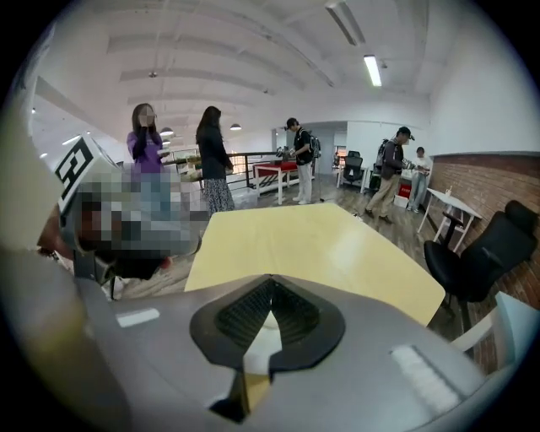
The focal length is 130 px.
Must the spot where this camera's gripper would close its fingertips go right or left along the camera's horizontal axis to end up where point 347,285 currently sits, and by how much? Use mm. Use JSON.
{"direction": "right", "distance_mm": 166}

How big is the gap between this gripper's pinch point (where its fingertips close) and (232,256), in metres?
0.237

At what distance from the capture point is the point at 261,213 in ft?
1.736

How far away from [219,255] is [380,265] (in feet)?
1.422

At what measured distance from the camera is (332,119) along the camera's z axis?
11.682 feet

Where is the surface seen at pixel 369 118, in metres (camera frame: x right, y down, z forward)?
(2.871, -2.836, 2.750)

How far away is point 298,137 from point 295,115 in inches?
144.80

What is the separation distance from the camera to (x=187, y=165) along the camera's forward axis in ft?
5.599

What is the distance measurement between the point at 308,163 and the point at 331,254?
6.703 ft

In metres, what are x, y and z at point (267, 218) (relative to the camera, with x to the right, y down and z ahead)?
(-0.023, 0.025, 0.486)

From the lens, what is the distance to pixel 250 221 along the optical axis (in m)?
0.471

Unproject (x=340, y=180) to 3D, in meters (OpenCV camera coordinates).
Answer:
(2.250, -1.066, 3.937)

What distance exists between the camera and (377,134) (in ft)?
9.121

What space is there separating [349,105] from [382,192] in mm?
3371

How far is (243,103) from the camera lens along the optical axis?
4.827 meters

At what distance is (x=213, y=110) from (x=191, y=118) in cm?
650.2

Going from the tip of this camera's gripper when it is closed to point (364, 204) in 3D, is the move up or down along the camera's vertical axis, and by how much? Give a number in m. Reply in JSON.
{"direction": "up", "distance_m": 0.230}

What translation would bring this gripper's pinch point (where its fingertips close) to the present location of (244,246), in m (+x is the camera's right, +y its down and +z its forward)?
(-0.076, 0.044, 0.239)

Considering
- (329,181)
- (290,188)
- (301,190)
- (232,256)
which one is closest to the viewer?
(232,256)

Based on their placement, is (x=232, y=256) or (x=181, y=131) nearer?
(x=232, y=256)

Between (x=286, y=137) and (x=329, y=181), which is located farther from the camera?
(x=286, y=137)

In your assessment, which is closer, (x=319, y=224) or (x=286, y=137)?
(x=319, y=224)

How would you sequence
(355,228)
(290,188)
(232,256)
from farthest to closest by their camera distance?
(290,188)
(355,228)
(232,256)

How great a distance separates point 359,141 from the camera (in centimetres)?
323.9

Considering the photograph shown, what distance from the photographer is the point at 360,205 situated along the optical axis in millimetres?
2456

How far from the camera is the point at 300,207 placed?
0.580 m

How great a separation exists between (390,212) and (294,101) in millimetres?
5168
